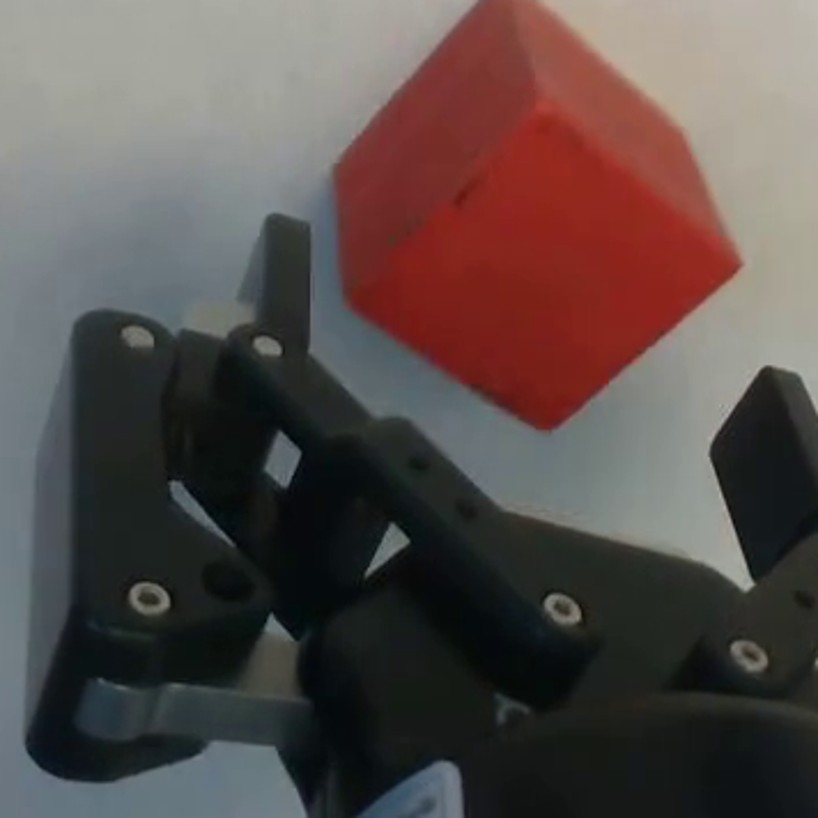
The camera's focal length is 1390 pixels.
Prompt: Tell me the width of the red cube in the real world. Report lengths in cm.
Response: approximately 6.7 centimetres

